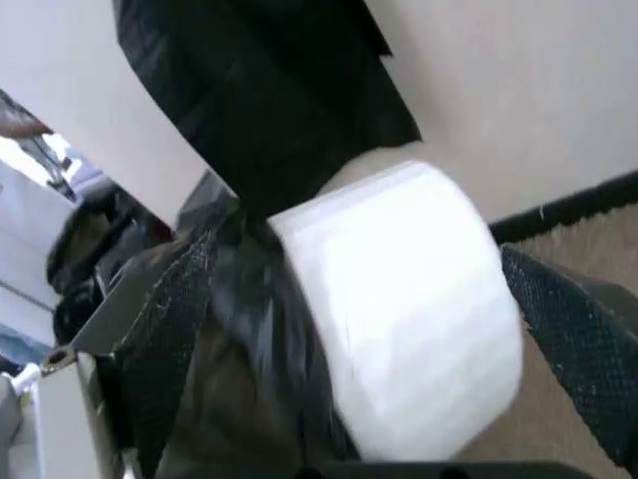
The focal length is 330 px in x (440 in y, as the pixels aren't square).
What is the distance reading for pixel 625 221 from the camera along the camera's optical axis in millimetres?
538

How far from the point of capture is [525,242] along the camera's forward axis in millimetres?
632

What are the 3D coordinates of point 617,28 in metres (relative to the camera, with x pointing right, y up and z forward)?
(0.337, 0.179, 0.375)

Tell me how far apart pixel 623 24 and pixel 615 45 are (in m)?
0.02

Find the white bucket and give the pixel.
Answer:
(401, 320)

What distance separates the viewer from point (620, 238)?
0.53m

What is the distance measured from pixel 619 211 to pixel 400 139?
388mm

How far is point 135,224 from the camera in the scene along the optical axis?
2.813 feet

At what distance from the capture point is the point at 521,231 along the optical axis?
0.63 m

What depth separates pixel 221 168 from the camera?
0.54 m

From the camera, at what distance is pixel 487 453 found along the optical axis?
1.765 feet

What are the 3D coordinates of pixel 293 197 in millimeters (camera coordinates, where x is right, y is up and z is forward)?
(-47, 57, 592)

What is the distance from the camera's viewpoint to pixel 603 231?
0.55 m
